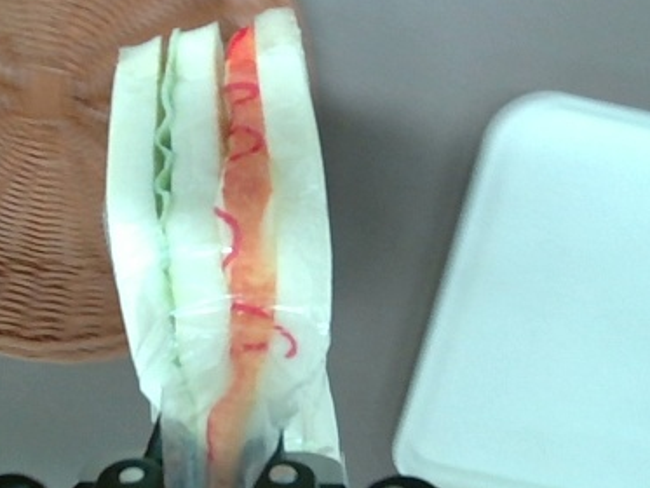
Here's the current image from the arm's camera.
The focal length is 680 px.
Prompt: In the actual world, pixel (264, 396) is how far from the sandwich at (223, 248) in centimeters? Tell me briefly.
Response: The distance separating pixel (264, 396) and the sandwich at (223, 248) is roughly 3.2 centimetres.

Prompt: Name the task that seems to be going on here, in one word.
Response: Grasping

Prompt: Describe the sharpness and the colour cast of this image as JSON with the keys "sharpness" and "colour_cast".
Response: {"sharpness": "slightly soft", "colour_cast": "greenish"}

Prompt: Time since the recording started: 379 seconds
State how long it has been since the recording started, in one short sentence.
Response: It has been 379 seconds since the recording started.

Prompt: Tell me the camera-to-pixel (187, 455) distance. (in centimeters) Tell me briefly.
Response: In this image, the depth of pixel (187, 455) is roughly 12.8 centimetres.

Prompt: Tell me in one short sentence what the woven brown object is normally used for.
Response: It is normally used for holding or serving items such as food.

